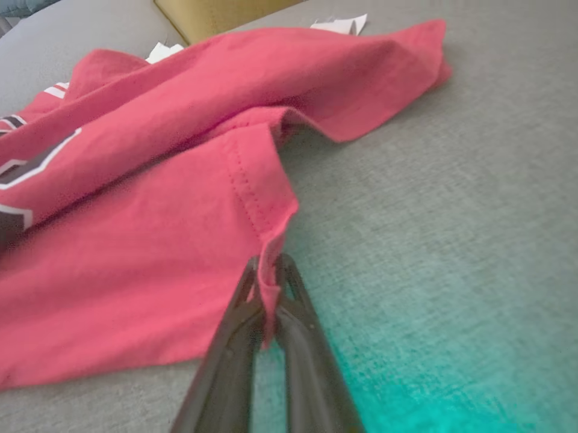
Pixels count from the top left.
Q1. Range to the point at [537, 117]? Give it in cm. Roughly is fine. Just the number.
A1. 13

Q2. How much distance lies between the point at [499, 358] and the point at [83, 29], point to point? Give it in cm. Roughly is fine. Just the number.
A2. 77

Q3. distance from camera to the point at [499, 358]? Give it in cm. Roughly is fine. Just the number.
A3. 8

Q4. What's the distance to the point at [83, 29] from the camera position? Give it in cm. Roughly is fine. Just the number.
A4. 56

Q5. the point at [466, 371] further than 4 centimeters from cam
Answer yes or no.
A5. Yes.

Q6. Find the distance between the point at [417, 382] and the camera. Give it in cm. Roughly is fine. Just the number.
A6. 8

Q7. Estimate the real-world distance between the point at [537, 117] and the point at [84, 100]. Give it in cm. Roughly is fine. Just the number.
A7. 20

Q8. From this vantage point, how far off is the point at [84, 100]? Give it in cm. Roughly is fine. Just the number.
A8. 14

